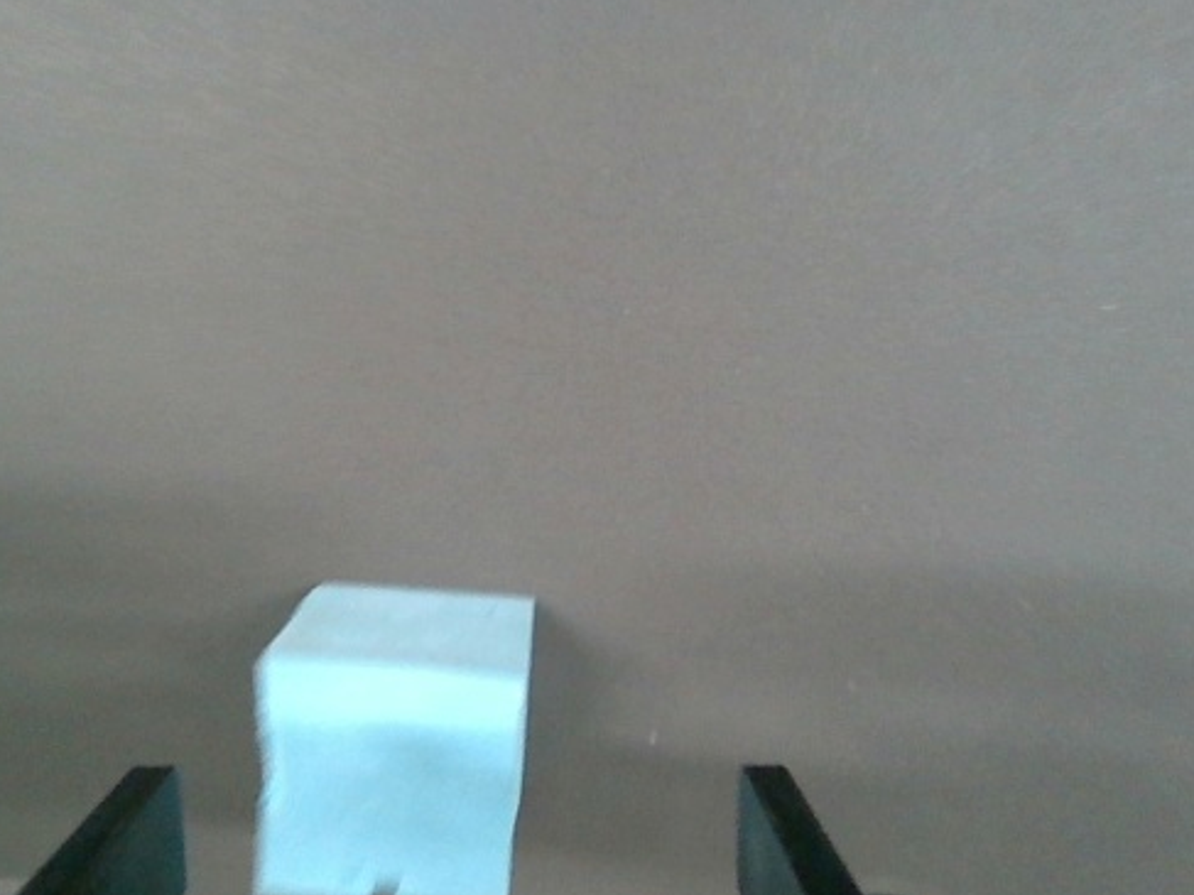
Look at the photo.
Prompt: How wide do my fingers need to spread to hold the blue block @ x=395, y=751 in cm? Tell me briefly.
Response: Best guess: 6.2 centimeters.

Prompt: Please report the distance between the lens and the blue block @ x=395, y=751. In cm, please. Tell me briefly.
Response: Somewhere near 21.7 centimeters.

